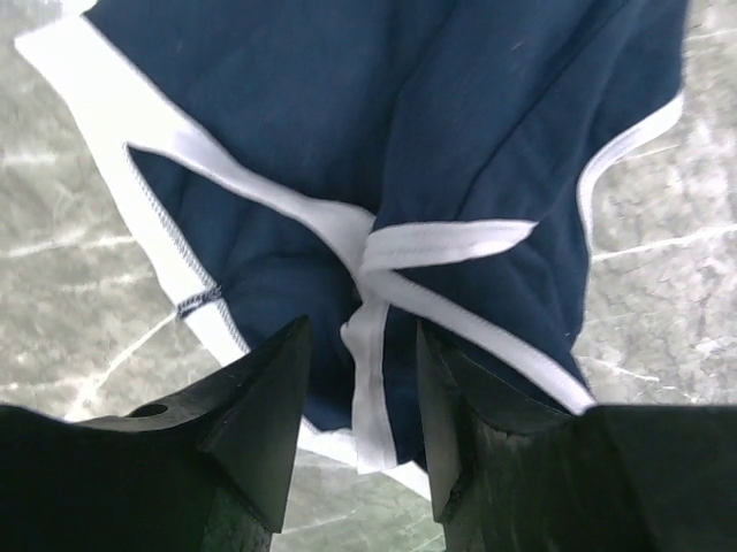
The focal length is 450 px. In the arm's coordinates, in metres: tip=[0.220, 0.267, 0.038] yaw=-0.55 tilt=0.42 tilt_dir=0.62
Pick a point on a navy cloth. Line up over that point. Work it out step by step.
Navy cloth: at (408, 109)
Spot straight below the gripper: (359, 323)
Error right in the picture ≈ 0.011 m
Error up in the picture ≈ 0.070 m
Picture right, in the arm's axes = (cos(yaw), sin(yaw)) = (cos(-0.55), sin(-0.55)) = (0.853, -0.523)
Picture up, in the arm's axes = (-sin(yaw), cos(yaw)) = (0.523, 0.853)
Move = error right * picture right + error up * picture up = 0.011 * (0.853, -0.523) + 0.070 * (0.523, 0.853) = (0.046, 0.054) m
New position = tip + move = (0.220, 0.267) + (0.046, 0.054) = (0.266, 0.321) m
Length of the move = sqrt(0.046^2 + 0.054^2) = 0.071 m
Lined up before moving (within 0.02 m)? 0.071 >= 0.02, so no
